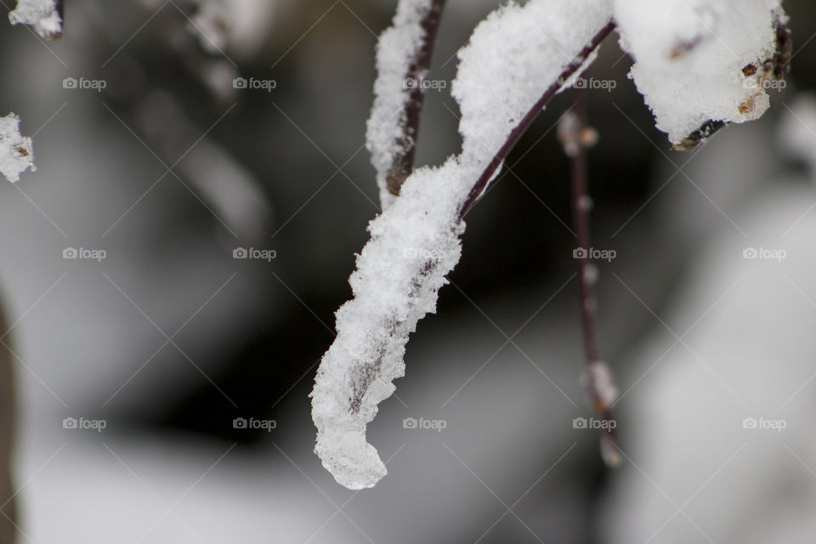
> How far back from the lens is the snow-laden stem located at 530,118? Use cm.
Roughly 15 cm from the viewpoint.
